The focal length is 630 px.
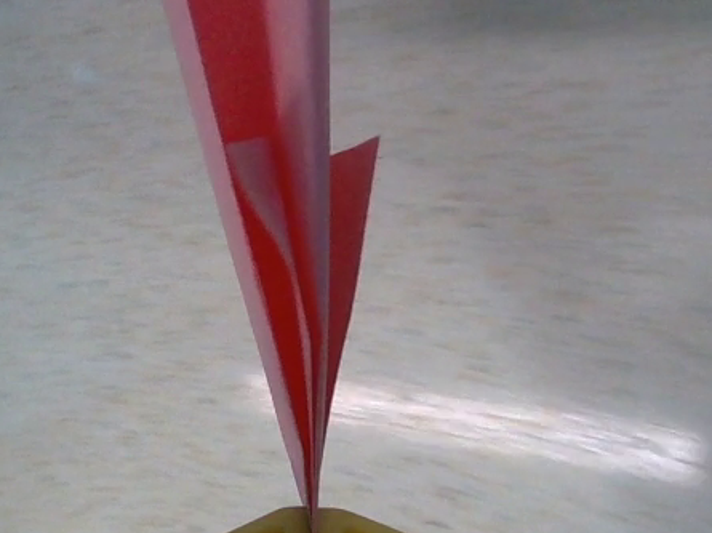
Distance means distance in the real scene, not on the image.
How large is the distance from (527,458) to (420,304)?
72mm

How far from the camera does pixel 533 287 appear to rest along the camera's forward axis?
0.750 feet

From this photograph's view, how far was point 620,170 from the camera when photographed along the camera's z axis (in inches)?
8.38

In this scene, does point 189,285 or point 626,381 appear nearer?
point 626,381

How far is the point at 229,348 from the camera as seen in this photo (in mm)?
275

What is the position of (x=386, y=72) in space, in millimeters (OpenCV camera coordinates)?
(10, -69, 230)

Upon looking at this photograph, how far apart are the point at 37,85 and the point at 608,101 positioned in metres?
0.239

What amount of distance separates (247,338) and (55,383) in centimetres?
12.3

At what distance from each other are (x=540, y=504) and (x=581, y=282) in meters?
0.090

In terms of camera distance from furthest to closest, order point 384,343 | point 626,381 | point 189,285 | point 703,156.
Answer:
point 189,285, point 384,343, point 626,381, point 703,156

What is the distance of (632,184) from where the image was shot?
21.2 cm

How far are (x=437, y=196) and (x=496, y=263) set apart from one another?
1.27 inches

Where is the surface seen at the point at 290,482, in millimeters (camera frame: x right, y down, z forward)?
(-30, 99, 280)

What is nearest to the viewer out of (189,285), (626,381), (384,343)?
(626,381)

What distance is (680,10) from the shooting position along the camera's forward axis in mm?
200

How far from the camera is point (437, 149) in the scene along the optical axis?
0.755ft

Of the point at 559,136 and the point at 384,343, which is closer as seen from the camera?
the point at 559,136

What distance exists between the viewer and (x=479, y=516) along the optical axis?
0.253 metres

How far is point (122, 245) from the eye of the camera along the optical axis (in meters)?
0.283

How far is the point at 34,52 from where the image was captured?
0.278 metres

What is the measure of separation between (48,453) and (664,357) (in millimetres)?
305

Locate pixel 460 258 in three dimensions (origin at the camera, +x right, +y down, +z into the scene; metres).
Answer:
(0.038, -0.003, 0.235)

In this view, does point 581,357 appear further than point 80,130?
No
